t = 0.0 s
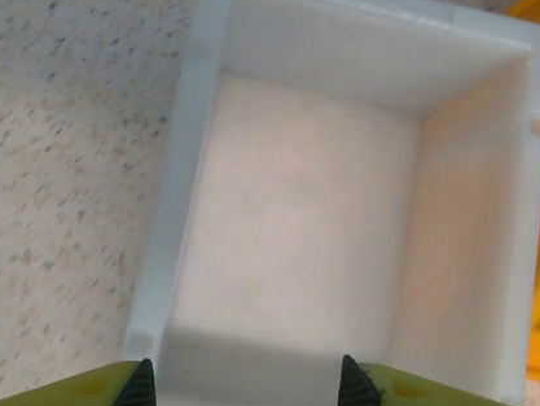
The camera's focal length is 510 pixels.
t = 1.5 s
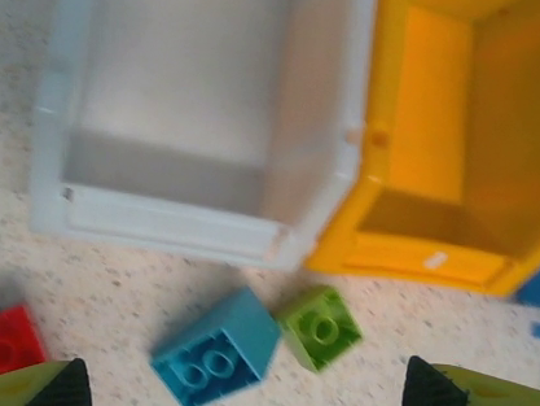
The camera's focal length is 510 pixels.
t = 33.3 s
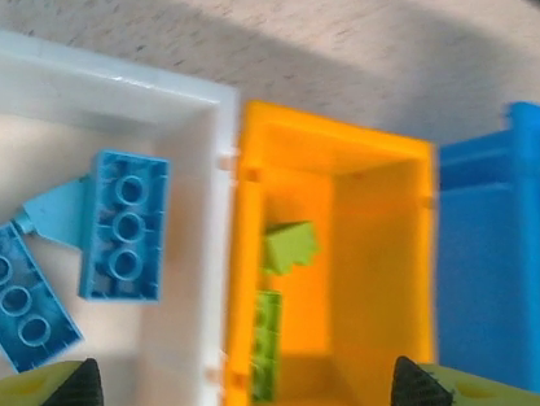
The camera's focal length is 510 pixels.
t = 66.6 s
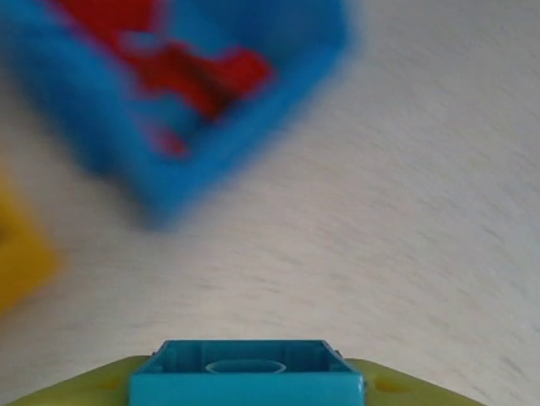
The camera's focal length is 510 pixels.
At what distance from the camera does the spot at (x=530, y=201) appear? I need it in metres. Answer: 0.336m
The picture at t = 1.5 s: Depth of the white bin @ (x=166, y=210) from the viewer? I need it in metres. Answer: 0.206m
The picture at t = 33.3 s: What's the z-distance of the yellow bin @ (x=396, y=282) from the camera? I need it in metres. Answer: 0.290m
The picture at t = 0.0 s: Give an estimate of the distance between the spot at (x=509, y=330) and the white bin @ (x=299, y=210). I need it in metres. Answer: 0.099m
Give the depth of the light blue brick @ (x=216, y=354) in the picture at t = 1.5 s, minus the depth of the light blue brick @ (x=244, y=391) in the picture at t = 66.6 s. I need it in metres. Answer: 0.163m
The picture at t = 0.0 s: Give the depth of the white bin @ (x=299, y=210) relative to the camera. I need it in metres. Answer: 0.229m
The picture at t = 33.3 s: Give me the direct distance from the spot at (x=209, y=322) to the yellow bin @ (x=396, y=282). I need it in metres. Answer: 0.128m
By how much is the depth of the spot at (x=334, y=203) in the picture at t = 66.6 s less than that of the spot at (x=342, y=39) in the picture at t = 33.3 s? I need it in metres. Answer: 0.060m
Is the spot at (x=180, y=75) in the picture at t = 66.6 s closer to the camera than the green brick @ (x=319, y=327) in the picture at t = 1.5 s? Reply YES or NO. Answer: NO
